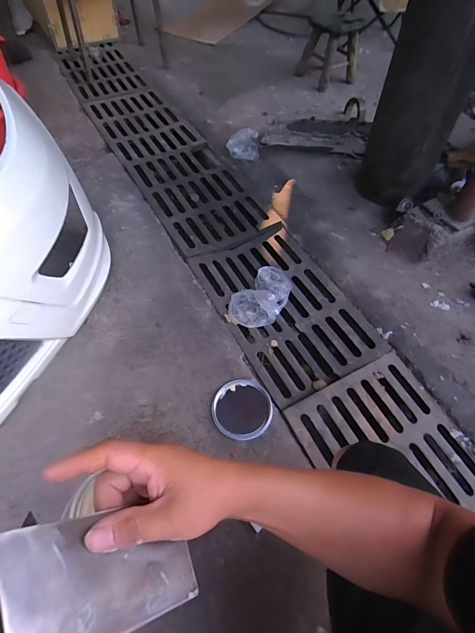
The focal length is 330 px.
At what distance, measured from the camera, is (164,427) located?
838 mm

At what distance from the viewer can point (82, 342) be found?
3.137ft

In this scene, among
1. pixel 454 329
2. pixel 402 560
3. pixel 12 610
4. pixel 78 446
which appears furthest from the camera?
pixel 454 329

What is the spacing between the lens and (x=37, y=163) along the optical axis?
772 millimetres

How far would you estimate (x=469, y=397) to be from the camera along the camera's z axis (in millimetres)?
941

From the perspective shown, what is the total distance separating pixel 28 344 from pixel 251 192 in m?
0.992

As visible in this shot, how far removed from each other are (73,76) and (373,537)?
257.7 centimetres

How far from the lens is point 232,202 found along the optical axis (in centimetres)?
134.7

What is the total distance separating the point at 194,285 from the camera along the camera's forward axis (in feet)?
3.556

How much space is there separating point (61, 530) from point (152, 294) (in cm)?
87.8

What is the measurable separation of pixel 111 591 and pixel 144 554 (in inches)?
1.23

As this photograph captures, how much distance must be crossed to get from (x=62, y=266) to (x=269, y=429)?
67.3 centimetres

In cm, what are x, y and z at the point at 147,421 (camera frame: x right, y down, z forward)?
(-23.1, 26.8, 84.8)

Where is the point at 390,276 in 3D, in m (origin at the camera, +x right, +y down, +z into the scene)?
(0.545, -0.141, 1.183)

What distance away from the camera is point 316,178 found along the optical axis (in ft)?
4.641

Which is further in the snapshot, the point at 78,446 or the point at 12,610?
the point at 78,446

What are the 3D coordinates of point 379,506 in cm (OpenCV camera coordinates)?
(12.7, 17.1, 29.9)

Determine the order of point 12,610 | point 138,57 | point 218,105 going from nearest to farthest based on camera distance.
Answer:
point 12,610
point 218,105
point 138,57

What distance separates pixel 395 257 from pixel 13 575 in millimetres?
1280

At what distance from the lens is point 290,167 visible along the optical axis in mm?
1534

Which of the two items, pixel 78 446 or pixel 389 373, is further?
pixel 389 373

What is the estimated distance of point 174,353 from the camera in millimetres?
950
